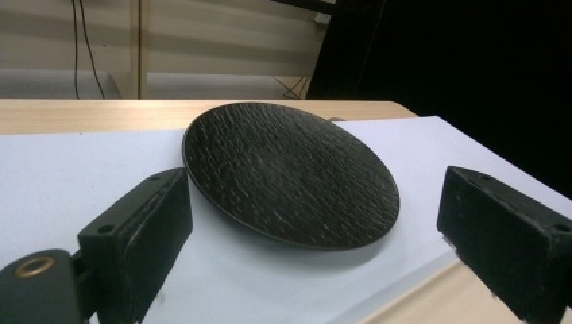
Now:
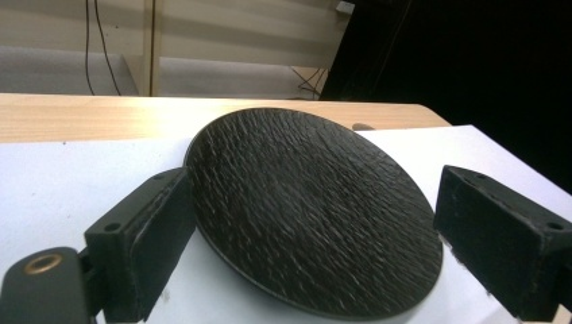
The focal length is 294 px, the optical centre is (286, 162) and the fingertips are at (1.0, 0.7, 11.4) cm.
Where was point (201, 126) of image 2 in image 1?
[194, 117]
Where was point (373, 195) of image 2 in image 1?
[343, 169]
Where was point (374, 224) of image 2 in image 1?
[343, 190]
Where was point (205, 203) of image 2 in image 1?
[202, 172]
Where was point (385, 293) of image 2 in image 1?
[349, 234]
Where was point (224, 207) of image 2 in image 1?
[217, 176]
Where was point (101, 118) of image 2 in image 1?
[99, 117]
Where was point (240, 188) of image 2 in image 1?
[230, 164]
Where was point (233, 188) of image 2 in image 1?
[224, 164]
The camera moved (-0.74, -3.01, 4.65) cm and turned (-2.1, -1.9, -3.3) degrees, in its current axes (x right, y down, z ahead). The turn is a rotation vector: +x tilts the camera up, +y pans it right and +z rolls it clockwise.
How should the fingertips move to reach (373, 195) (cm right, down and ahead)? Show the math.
Match in image 1: (343, 169)
Lens distortion: small
With the camera's turn undone = (343, 169) rotated by (2.1, 1.9, 3.3) degrees = (353, 162)
Shift in y = 162 - 195 = -33 px
Pixels from centre = 162 - 162 = 0 px
Depth = (focal length × move down - pixels from centre × move ahead) / shift = (294 × (-3.01) - 0 × 4.65) / (-33) = (-884.94 - 0) / (-33) = -884.94 / (-33) = 26.8 cm
Right of the camera = (x - centre x) × depth / focal length = (373 - 286) × 26.8 / 294 = 7.9 cm
Down from the camera = (y - centre y) × depth / focal length = (195 - 162) × 26.8 / 294 = 3.0 cm
Offset = (right, down, depth) - fingertips = (7.9, 3.0, 26.8) - (1.0, 0.7, 11.4) = (6.9, 2.3, 15.4) cm
Between the fingers? no
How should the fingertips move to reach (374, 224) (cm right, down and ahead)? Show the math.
Match in image 1: (343, 190)
Lens distortion: small
With the camera's turn undone = (343, 190) rotated by (2.1, 1.9, 3.3) degrees = (352, 183)
Shift in y = 183 - 224 = -41 px
Pixels from centre = 183 - 162 = 21 px
Depth = (focal length × move down - pixels from centre × move ahead) / shift = (294 × (-3.01) - 21 × 4.65) / (-41) = (-884.94 - 97.65) / (-41) = -982.59 / (-41) = 24.0 cm
Right of the camera = (x - centre x) × depth / focal length = (374 - 286) × 24.0 / 294 = 7.2 cm
Down from the camera = (y - centre y) × depth / focal length = (224 - 162) × 24.0 / 294 = 5.1 cm
Offset = (right, down, depth) - fingertips = (7.2, 5.1, 24.0) - (1.0, 0.7, 11.4) = (6.2, 4.4, 12.6) cm
Between the fingers? no
